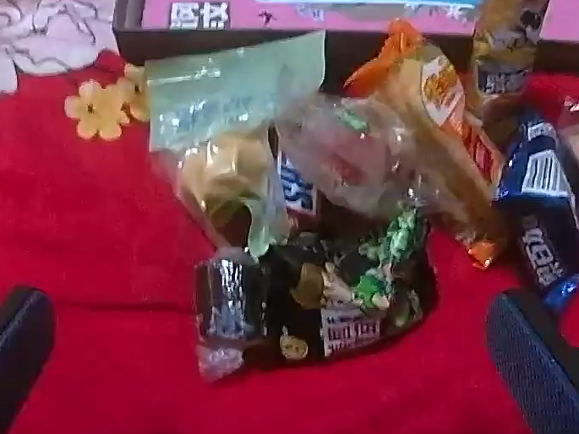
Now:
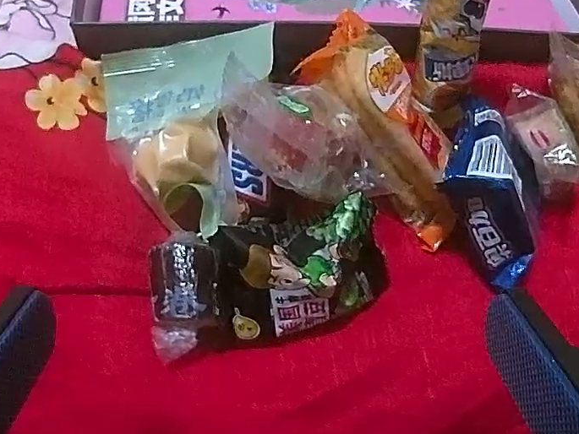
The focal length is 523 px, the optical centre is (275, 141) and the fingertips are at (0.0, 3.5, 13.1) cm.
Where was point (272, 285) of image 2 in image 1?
[324, 306]
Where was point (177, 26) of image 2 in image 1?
[223, 33]
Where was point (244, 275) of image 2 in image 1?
[295, 295]
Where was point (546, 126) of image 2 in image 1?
out of view
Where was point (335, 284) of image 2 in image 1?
[387, 304]
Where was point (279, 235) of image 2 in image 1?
[330, 253]
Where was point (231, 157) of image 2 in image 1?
[280, 170]
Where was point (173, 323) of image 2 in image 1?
[219, 343]
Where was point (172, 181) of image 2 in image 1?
[219, 196]
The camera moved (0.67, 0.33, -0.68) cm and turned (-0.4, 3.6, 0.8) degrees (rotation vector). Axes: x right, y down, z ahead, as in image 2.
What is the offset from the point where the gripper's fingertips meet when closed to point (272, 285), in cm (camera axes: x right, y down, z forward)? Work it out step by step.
Same point in image 1: (324, 306)
Lens distortion: small
With the camera's turn undone = (324, 306) rotated by (0.4, -3.6, -0.8) degrees = (293, 301)
Parallax in x = 293 − 272 = 21 px
Pixels from centre = 293 − 275 = 18 px
Depth = (focal length × move right − pixels from centre × move ahead) / parallax = (523 × 0.67 − 18 × (-0.68)) / 21 = (350.41 − (-12.24)) / 21 = 362.65 / 21 = 17.3 cm
Right of the camera ≈ -0.1 cm
Down from the camera ≈ 4.9 cm
Offset = (right, down, depth) − fingertips = (-0.1, 4.9, 17.3) − (0.0, 3.5, 13.1) = (-0.1, 1.4, 4.2) cm
Between the fingers? no
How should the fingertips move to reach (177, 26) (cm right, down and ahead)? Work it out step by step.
Same point in image 1: (223, 33)
Lens distortion: too large to triangulate
Depth by eye ≈ 21.9 cm
Right of the camera ≈ -4.2 cm
Down from the camera ≈ -5.0 cm
Offset = (right, down, depth) − fingertips = (-4.2, -5.0, 21.9) − (0.0, 3.5, 13.1) = (-4.2, -8.5, 8.8) cm
Between the fingers? no
